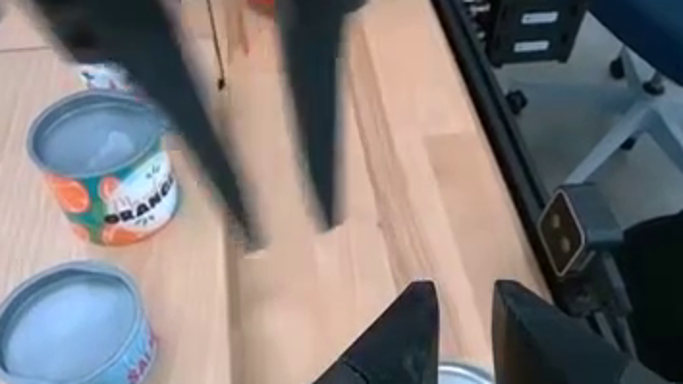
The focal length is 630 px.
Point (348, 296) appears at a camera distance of 0.386 metres.
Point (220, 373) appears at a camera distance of 0.308 metres.
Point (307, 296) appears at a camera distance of 0.386 metres.
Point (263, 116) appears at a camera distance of 0.485 metres.
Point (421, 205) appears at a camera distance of 0.432 metres.
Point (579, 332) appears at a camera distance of 0.081 metres.
